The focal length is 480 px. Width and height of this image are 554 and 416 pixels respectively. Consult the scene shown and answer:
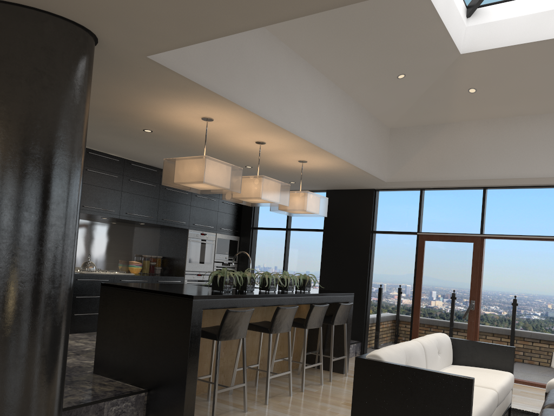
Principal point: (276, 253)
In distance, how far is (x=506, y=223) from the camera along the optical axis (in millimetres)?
6825

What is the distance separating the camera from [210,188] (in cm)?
479

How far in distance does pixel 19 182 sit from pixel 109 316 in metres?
1.91

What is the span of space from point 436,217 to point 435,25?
3189mm

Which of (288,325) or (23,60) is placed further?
(288,325)

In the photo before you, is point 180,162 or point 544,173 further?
point 544,173

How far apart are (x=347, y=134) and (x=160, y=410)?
155 inches

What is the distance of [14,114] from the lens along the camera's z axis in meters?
2.74

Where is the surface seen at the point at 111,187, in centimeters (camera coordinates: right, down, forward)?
(-235, -95, 679)

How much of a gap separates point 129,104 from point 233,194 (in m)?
1.42

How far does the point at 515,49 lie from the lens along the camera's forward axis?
17.1ft

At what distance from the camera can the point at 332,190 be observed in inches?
326

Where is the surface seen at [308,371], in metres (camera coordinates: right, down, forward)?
(0.42, 1.55, 6.30)

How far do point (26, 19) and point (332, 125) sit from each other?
3.60 m

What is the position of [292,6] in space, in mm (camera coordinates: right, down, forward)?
(82, -1308, 2526)

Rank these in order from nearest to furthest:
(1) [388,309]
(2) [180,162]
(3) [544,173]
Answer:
1. (2) [180,162]
2. (3) [544,173]
3. (1) [388,309]

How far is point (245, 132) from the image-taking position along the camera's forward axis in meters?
5.06

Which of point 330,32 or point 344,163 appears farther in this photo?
point 344,163

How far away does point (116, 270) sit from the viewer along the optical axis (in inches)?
306

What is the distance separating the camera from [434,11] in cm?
461

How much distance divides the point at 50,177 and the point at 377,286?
5.89 metres

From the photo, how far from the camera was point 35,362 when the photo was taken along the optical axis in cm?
282

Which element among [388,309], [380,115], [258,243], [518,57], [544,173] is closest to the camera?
[518,57]
